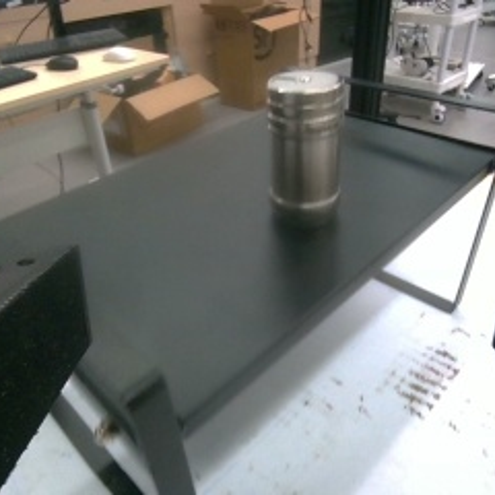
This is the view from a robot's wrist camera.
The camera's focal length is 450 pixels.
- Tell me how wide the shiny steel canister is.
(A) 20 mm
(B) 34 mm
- B
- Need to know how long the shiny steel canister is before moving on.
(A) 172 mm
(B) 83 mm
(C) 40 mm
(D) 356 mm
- B
